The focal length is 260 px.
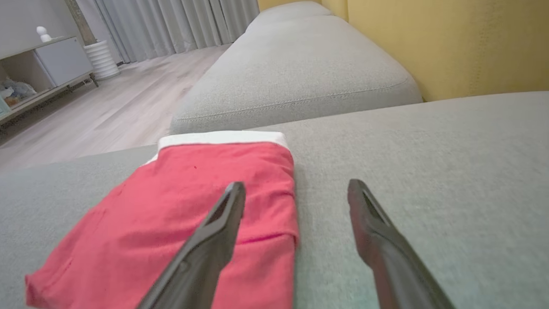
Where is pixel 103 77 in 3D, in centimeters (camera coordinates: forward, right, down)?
(291.6, -182.4, -81.7)

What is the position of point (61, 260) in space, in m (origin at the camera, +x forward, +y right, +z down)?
(0.173, -0.140, 0.070)

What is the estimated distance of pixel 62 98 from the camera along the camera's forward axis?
2.61 meters

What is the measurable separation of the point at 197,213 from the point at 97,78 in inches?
133.18

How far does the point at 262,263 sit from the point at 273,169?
0.07 meters

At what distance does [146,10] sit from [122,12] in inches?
11.58

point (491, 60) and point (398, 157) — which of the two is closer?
point (398, 157)

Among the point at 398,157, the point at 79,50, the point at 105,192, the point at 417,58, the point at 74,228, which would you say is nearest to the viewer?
the point at 74,228

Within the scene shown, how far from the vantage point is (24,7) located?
238.5 centimetres

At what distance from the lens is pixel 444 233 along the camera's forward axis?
0.16m

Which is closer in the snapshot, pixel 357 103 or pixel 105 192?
pixel 105 192

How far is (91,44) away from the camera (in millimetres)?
2843

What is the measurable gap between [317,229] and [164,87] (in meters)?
2.26

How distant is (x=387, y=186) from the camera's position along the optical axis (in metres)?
0.20

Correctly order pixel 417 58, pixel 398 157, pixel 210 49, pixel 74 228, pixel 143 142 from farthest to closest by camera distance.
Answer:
pixel 210 49, pixel 143 142, pixel 417 58, pixel 398 157, pixel 74 228

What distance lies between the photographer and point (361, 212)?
0.280 ft

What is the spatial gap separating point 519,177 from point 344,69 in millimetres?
433

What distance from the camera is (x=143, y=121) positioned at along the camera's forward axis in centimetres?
159.6

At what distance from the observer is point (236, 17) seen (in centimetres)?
326.8

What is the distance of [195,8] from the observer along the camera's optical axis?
127.60 inches

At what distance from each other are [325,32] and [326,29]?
0.221 feet

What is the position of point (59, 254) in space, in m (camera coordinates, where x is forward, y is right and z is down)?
(0.176, -0.144, 0.067)

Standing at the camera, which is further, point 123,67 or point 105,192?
point 123,67
